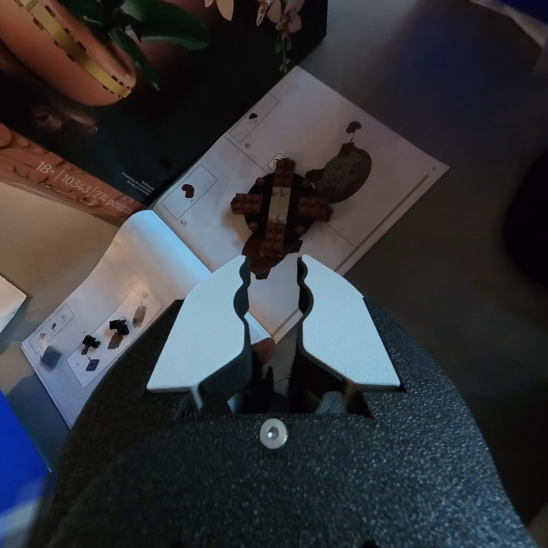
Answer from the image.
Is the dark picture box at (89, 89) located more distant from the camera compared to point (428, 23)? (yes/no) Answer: no
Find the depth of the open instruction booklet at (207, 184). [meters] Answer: 0.221 meters from the camera.
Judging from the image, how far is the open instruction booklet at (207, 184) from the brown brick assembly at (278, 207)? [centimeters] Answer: Roughly 7.9 centimeters in a straight line.
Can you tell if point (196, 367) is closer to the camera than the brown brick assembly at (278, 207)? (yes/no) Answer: yes
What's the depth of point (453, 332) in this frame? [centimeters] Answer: It's 16.9 centimeters away.
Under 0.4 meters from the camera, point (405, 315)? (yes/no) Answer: yes
